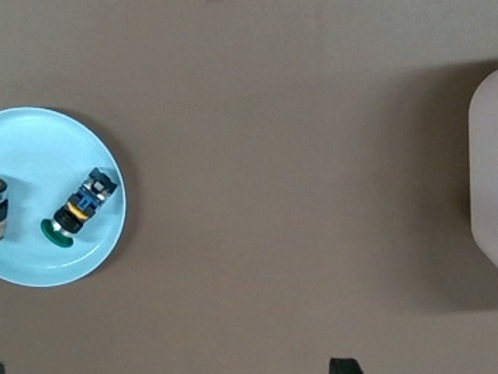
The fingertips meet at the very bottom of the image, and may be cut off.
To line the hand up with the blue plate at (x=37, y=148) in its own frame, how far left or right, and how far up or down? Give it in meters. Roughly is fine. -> Shift 0.16 meters to the left and 0.05 meters up.
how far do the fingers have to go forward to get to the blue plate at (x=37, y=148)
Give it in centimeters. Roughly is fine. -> Around 39 centimeters forward.
